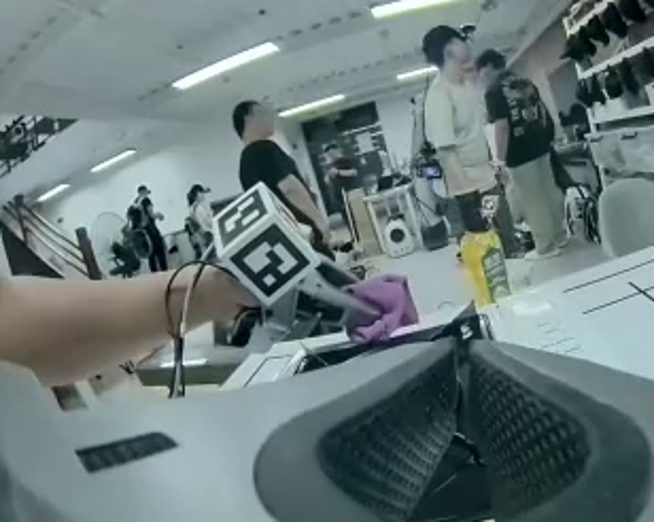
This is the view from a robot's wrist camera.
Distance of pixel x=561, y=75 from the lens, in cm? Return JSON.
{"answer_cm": 253.8}
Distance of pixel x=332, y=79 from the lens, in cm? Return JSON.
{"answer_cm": 450.3}
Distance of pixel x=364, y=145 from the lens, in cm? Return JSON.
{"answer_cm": 469.6}
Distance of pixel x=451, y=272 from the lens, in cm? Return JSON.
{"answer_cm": 277.3}
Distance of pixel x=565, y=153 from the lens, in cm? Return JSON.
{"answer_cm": 313.5}
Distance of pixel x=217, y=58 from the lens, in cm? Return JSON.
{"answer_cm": 368.4}
